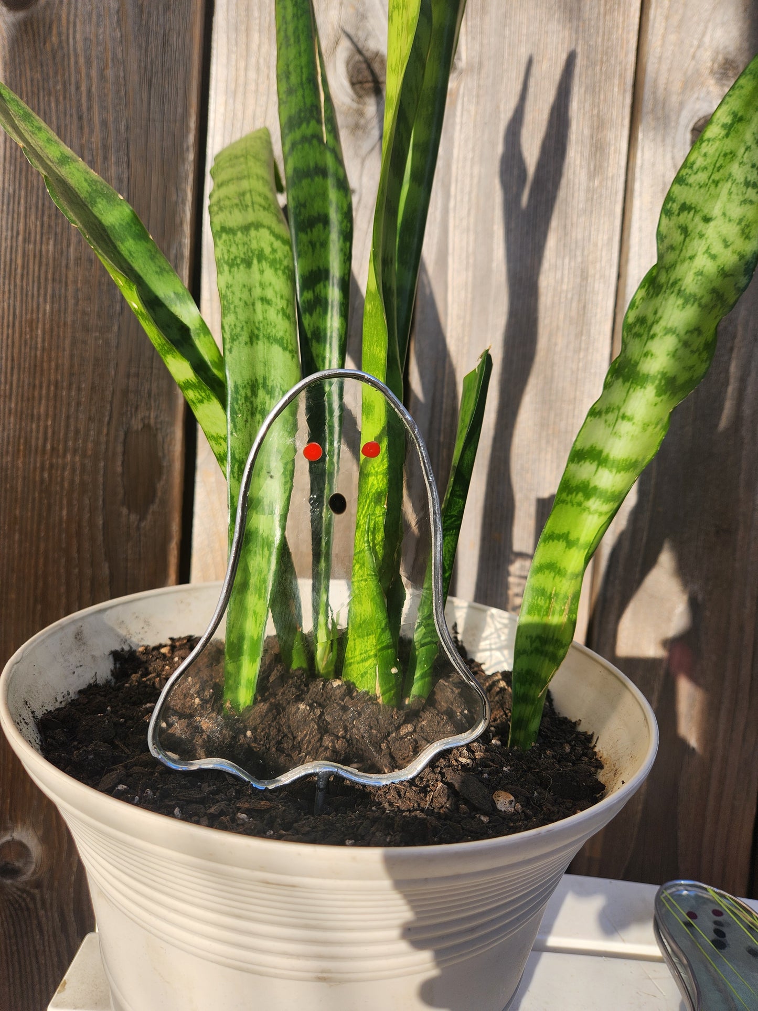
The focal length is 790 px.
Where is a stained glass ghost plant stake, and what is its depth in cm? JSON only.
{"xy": [355, 545], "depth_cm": 26.2}
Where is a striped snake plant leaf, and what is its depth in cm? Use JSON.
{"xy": [254, 383], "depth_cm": 25.3}
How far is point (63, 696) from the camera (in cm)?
28.7
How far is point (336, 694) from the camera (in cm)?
25.8
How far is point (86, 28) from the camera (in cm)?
39.2
